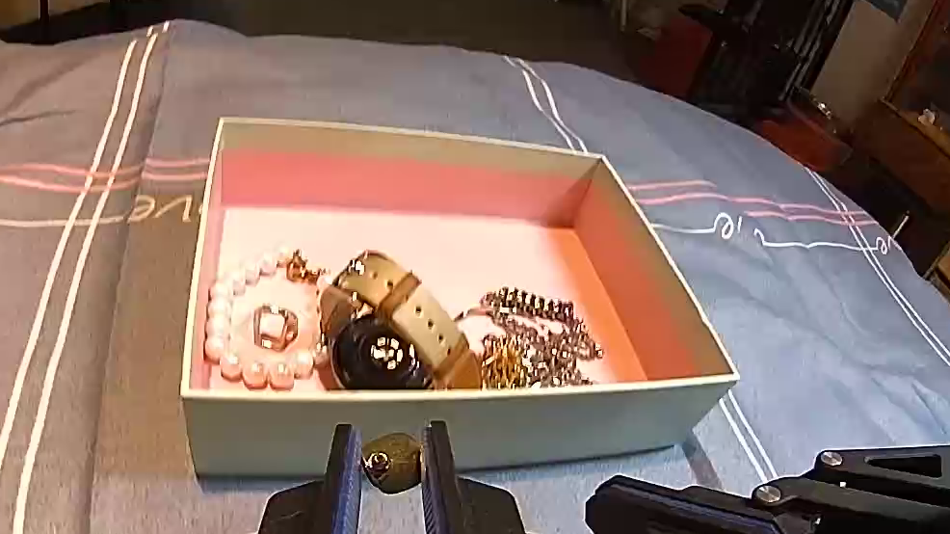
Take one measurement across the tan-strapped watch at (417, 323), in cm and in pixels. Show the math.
True size ~ 4.9 cm
Edges: (328, 286), (468, 345)
Size in pixels = sqrt((468 - 328)**2 + (345 - 286)**2) = 152 px
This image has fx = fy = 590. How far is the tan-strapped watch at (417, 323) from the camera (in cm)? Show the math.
Depth = focal length * true size / size in pixels = 590 * 4.9 / 152 = 19.0 cm
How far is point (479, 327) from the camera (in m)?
0.262
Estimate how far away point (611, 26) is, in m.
2.563
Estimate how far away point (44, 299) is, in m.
0.233
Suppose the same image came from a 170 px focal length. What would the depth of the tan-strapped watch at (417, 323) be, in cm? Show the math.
Depth = focal length * true size / size in pixels = 170 * 4.9 / 152 = 5.5 cm
